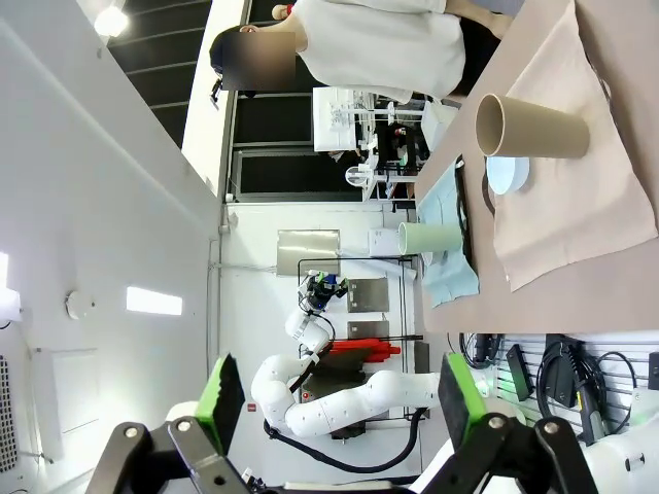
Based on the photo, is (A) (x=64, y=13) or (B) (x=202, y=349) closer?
(A) (x=64, y=13)

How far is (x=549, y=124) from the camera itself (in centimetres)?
41.3

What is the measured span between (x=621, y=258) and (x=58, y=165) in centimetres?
214.2

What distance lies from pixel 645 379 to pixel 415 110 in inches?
130.35

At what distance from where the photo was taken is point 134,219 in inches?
92.03

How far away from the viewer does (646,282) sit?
13.46 inches

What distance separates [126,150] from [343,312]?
9.958ft

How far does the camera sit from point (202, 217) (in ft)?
11.750

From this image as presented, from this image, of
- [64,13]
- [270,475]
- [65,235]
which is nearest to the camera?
[64,13]

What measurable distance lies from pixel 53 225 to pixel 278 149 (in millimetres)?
3347

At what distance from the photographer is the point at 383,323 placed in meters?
4.420

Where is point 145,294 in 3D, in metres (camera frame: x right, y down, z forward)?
(-1.391, 0.286, 2.502)

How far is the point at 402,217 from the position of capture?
4.771 metres

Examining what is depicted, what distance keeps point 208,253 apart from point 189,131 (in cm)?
155.4

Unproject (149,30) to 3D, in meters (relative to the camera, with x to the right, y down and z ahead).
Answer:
(-2.641, -3.223, 4.190)

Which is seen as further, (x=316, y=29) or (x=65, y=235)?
(x=65, y=235)

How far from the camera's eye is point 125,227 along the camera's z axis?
2.229 meters

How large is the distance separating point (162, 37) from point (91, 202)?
376.2cm

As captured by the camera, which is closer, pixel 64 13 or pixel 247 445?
pixel 64 13

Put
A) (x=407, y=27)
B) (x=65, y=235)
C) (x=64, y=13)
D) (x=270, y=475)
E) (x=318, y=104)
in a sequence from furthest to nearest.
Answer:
1. (x=270, y=475)
2. (x=318, y=104)
3. (x=65, y=235)
4. (x=64, y=13)
5. (x=407, y=27)

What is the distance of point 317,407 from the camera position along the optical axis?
1.014m

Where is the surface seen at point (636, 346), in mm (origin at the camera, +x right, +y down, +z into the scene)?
(512, 153, 472)

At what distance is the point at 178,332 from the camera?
10.165 feet
